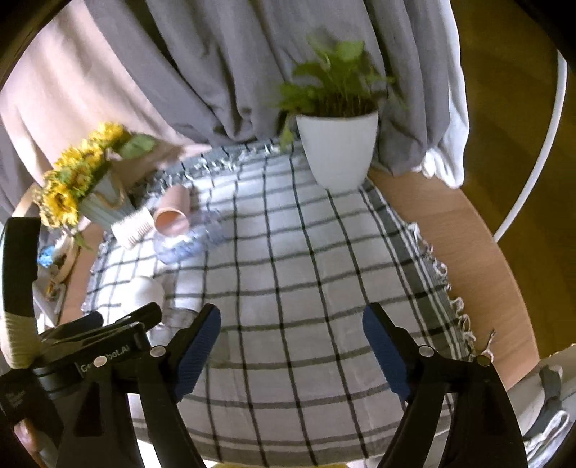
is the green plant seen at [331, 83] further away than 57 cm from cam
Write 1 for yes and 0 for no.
0

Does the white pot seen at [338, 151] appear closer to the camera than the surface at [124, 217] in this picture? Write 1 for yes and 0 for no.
1

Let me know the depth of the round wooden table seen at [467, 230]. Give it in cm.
29.9

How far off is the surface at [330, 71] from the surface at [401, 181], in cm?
25.6

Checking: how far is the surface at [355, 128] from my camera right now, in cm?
28.9

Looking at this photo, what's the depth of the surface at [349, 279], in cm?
28.6

